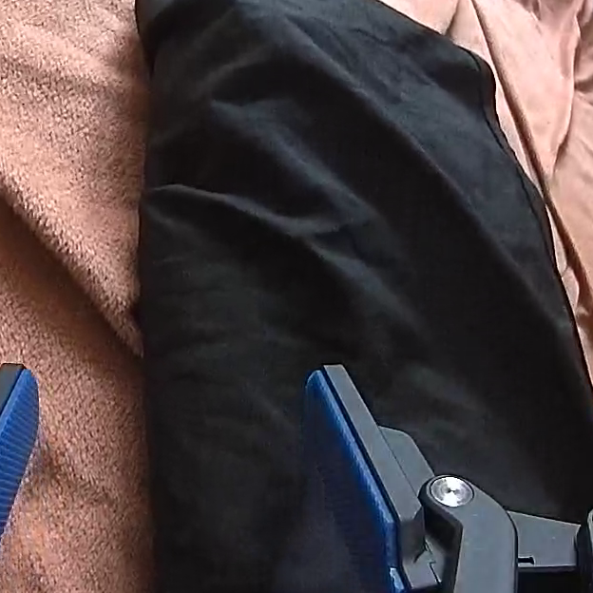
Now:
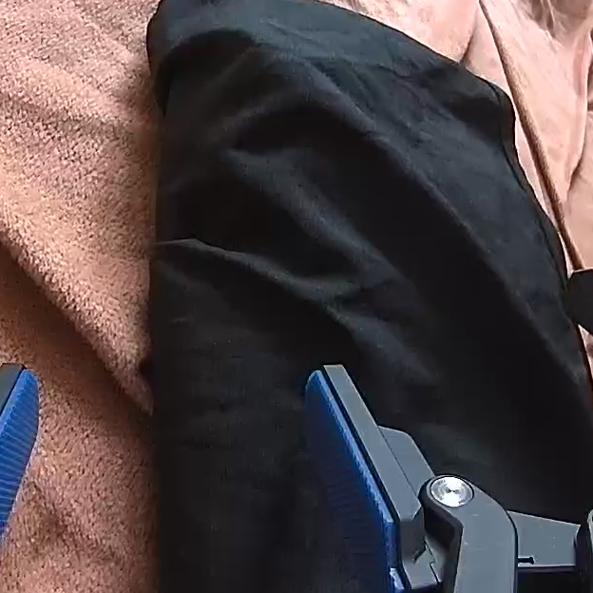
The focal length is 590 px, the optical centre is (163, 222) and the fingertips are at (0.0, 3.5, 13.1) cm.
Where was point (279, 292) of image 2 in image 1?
[262, 229]
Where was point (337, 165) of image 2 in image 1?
[316, 115]
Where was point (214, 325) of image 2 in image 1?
[200, 264]
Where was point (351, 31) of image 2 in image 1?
out of view
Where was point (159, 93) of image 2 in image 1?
[147, 56]
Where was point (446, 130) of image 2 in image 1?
[426, 93]
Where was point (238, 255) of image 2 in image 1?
[221, 196]
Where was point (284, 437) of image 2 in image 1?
[271, 371]
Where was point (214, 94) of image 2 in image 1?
[198, 51]
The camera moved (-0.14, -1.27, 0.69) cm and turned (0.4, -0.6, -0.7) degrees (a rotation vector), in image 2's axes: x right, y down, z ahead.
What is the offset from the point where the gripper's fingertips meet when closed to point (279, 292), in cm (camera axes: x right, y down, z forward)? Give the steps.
Match in image 1: (262, 229)
Lens distortion: small
Without the rotation = (262, 229) rotated by (-0.4, 0.6, 0.7) degrees = (268, 234)
Parallax in y = 234 - 292 = -58 px
Pixels from centre = 234 - 222 = 12 px
Depth = (focal length * move down - pixels from centre * move ahead) / parallax = (590 * (-1.27) - 12 * 0.69) / (-58) = (-749.3 - 8.28) / (-58) = -757.58 / (-58) = 13.1 cm
Right of the camera = (x - centre x) * depth / focal length = (279 - 163) * 13.1 / 590 = 2.6 cm
Down from the camera = (y - centre y) * depth / focal length = (292 - 222) * 13.1 / 590 = 1.6 cm
From the fingertips = (right, down, depth) - fingertips = (2.6, 1.6, 13.1) - (0.0, 3.5, 13.1) = (2.6, -1.9, 0.0) cm
Between the fingers? no
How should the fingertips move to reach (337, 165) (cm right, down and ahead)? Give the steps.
Match in image 1: (316, 115)
Lens distortion: small
Without the rotation = (316, 115) rotated by (-0.4, 0.6, 0.7) degrees = (324, 121)
Parallax in y = 121 - 165 = -44 px
Pixels from centre = 121 - 222 = -101 px
Depth = (focal length * move down - pixels from centre * move ahead) / parallax = (590 * (-1.27) - (-101) * 0.69) / (-44) = (-749.3 - (-69.69)) / (-44) = -679.61 / (-44) = 15.4 cm
Right of the camera: about 4.7 cm
Down from the camera: about -1.5 cm
From the fingertips = (right, down, depth) - fingertips = (4.7, -1.5, 15.4) - (0.0, 3.5, 13.1) = (4.7, -5.0, 2.3) cm
Between the fingers? no
